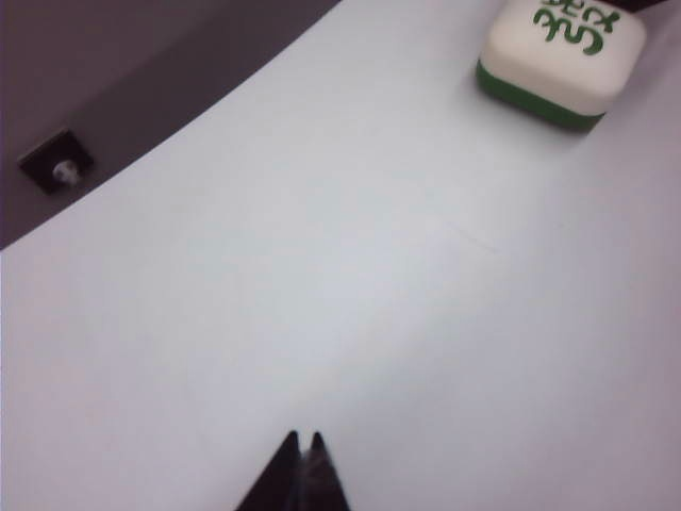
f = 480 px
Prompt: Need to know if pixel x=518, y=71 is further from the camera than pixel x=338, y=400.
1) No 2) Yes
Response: 2

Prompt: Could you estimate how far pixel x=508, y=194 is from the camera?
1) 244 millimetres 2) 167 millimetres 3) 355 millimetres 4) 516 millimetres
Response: 3

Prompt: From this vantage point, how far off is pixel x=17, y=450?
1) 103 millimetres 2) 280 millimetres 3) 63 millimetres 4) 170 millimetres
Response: 2

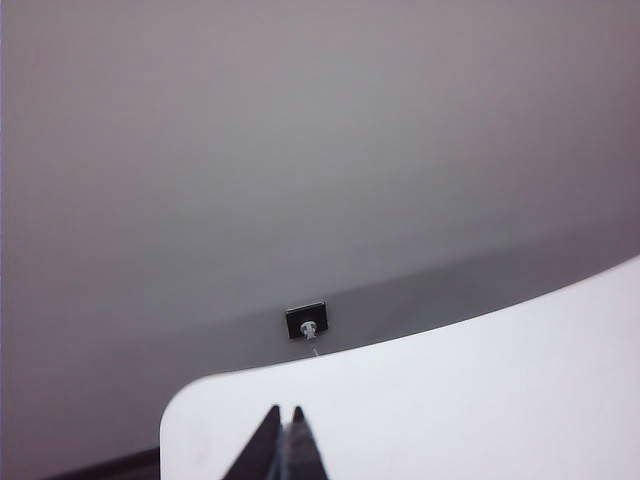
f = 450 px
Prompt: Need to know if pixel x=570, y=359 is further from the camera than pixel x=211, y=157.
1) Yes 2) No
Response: 2

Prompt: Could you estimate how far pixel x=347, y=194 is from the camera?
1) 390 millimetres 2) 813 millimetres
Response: 2

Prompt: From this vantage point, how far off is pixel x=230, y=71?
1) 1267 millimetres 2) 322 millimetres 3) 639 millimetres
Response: 3

